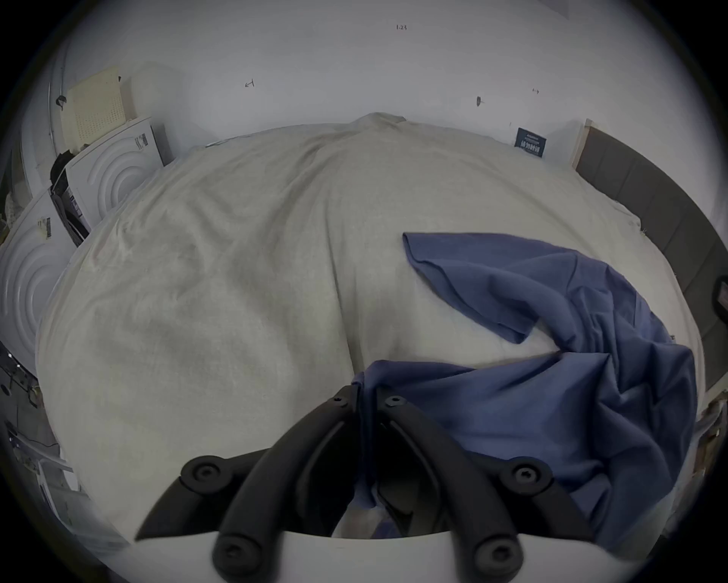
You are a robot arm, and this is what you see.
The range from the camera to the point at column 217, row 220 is 22.1 centimeters.
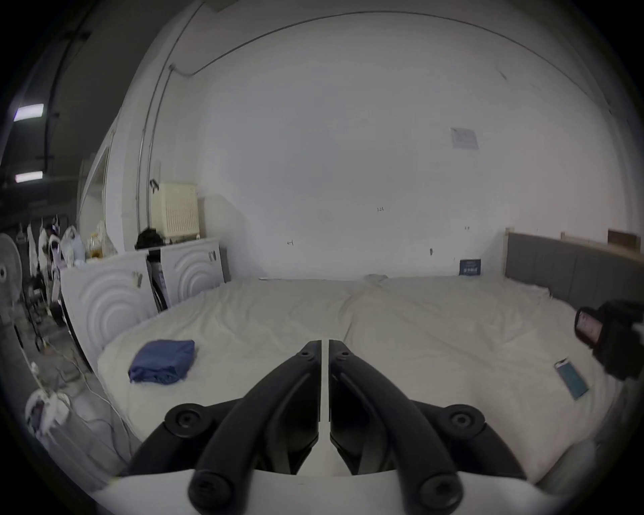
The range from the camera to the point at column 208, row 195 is 151.8 centimeters.
